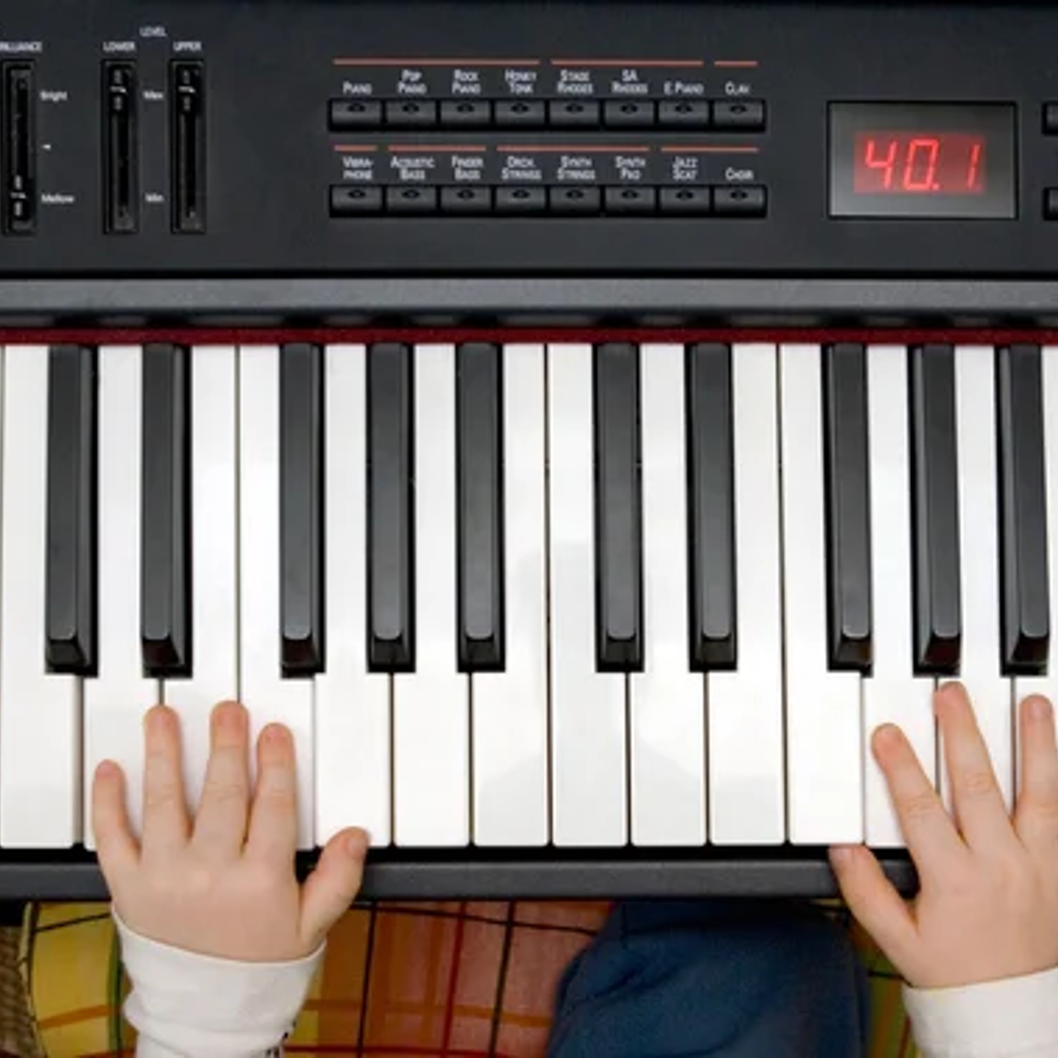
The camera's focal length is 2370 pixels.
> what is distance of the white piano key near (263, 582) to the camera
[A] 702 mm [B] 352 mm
[A] 702 mm
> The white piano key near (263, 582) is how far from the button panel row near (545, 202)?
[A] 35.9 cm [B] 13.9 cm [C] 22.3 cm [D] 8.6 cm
[B] 13.9 cm
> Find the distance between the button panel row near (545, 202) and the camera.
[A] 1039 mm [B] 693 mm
[B] 693 mm
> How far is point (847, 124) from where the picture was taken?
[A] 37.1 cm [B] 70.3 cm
[B] 70.3 cm
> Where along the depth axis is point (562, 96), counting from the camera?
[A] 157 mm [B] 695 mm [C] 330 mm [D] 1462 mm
[B] 695 mm
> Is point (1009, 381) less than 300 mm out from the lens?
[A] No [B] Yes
[A] No
